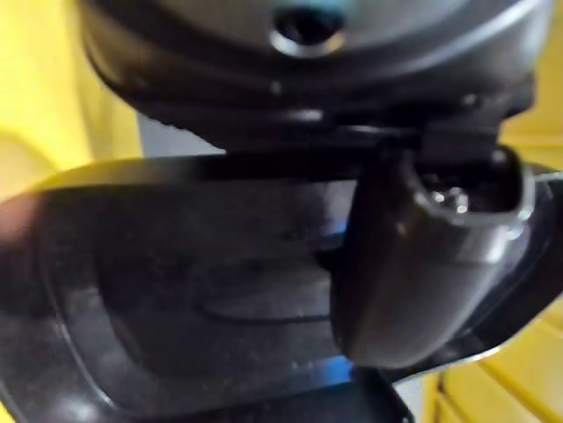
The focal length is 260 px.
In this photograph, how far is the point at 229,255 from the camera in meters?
0.108

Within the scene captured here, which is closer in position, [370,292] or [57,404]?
[370,292]

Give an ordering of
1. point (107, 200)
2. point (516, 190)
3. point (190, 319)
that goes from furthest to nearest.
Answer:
point (190, 319) → point (107, 200) → point (516, 190)

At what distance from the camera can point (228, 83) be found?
0.047 meters

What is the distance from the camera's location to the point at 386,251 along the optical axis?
0.060 m

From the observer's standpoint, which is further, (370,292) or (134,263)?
(134,263)

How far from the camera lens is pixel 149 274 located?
0.109 m

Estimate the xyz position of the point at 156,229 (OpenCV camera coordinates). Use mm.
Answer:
(-51, 1, 98)

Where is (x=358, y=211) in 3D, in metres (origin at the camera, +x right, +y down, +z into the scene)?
(0.017, -0.004, 0.069)

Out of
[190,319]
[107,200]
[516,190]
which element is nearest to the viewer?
[516,190]

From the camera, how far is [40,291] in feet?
0.315

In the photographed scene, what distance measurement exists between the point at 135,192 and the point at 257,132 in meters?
0.046

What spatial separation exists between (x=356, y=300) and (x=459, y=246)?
34 millimetres

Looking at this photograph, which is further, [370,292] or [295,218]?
[295,218]

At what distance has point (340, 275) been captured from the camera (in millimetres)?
83

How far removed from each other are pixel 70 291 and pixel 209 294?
0.173ft

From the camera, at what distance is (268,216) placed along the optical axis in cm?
9.9

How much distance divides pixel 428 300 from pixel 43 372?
141 mm

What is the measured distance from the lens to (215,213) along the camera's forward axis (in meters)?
0.096

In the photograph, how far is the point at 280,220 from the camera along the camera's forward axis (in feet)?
0.328

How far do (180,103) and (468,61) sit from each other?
0.052 m

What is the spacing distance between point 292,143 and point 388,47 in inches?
1.12

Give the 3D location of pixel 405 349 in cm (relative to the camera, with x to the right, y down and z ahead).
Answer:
(3.4, 3.7, 8.0)
